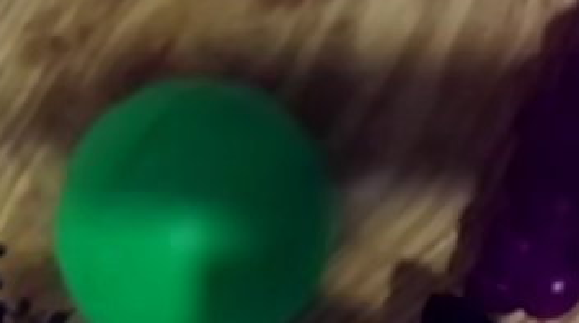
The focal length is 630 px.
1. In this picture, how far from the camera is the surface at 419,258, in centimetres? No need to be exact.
Close to 18 centimetres.
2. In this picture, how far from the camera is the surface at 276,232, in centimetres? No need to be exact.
Close to 13 centimetres.
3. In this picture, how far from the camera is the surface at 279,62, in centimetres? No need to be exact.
Close to 18 centimetres.
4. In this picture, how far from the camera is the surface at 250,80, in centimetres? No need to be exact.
Close to 18 centimetres.
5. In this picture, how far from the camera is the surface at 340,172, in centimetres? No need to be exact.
Close to 18 centimetres.
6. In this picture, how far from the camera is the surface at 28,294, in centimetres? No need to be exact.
Close to 19 centimetres.
